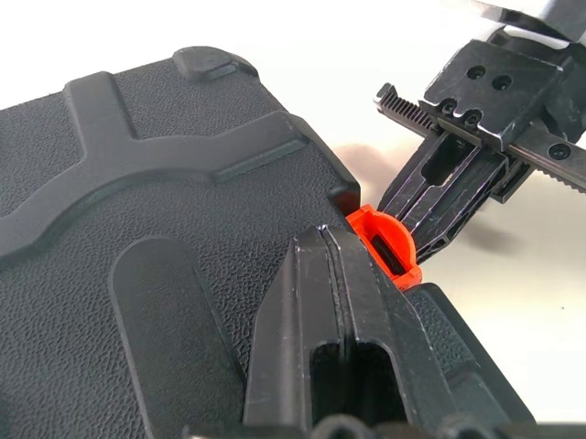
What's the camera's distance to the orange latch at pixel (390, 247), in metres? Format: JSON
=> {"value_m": 0.116}
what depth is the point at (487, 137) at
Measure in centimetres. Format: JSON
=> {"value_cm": 11.5}
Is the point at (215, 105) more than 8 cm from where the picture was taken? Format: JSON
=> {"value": true}
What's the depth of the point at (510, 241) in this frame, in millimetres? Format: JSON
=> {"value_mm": 160}
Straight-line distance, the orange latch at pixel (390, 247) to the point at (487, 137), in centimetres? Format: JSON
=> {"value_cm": 4.7}
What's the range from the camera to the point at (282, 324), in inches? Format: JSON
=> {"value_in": 2.5}
